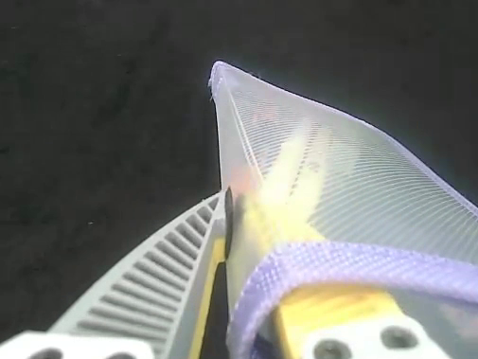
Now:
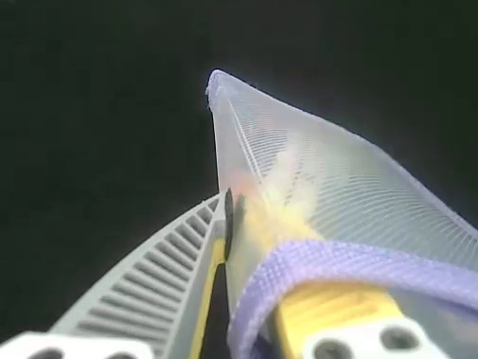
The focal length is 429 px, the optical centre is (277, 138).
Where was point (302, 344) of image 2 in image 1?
on the gripper
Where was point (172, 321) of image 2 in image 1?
on the gripper
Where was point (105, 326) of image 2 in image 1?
on the gripper
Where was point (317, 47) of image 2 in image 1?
[306, 47]
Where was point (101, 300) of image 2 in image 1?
on the gripper
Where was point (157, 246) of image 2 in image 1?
on the gripper
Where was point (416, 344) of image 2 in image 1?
on the gripper
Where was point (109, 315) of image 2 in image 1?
on the gripper
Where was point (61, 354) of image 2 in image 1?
on the gripper
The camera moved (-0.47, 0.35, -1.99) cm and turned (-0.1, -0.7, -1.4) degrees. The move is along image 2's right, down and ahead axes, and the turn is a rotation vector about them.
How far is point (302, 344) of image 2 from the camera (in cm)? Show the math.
Match in image 1: it moves with the camera, so can't triangulate
Estimated depth ~ 7.1 cm
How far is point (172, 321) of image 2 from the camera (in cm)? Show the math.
Match in image 1: it moves with the camera, so can't triangulate
Estimated depth ~ 8.3 cm
